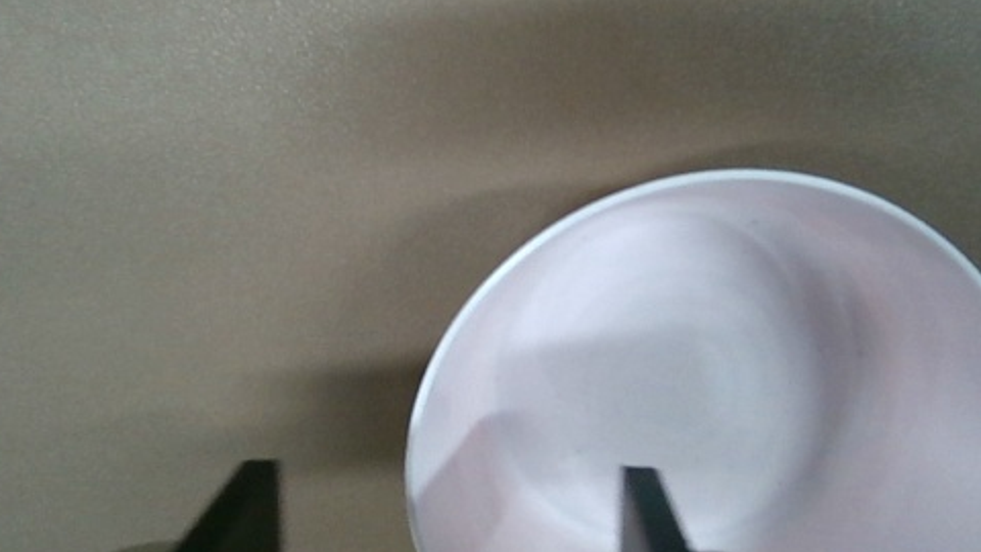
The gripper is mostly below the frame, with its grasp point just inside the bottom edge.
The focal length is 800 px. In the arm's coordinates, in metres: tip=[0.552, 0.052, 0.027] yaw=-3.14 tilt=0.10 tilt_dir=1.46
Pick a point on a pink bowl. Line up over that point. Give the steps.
Pink bowl: at (738, 385)
Where the gripper would land: (449, 529)
Offset right in the picture ~ 0.067 m
Offset up in the picture ~ 0.020 m
Picture right, in the arm's axes = (cos(yaw), sin(yaw)) = (cos(-3.14), sin(-3.14)) = (-1.000, -0.002)
Picture up, in the arm's axes = (-sin(yaw), cos(yaw)) = (0.002, -1.000)
Move = offset right * picture right + offset up * picture up = 0.067 * (-1.000, -0.002) + 0.020 * (0.002, -1.000) = (-0.067, -0.020) m
Goal = tip + move = (0.552, 0.052) + (-0.067, -0.020) = (0.485, 0.032) m
Length of the move = sqrt((-0.067)**2 + (-0.020)**2) = 0.070 m
Lined up before moving (within 0.02 m)? 0.070 >= 0.02, so no
